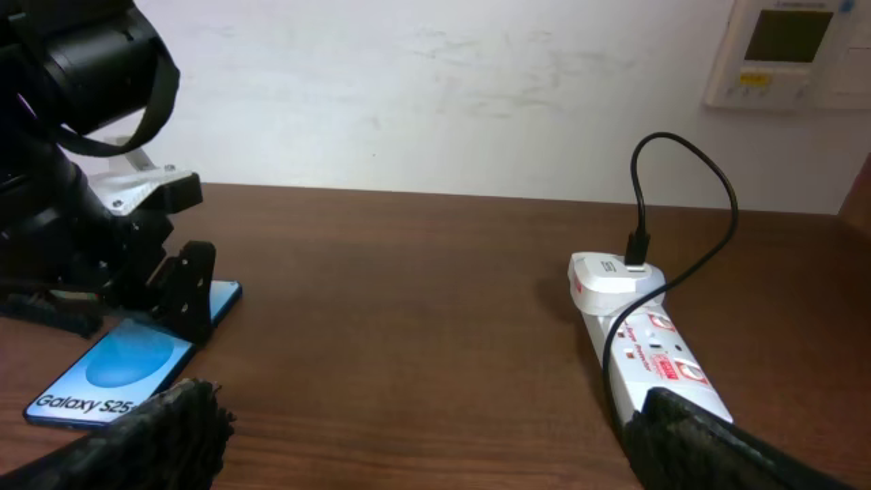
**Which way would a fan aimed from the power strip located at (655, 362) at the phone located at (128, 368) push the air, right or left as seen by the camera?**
left

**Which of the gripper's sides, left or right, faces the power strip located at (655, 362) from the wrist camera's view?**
right

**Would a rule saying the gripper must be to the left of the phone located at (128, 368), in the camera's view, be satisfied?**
no

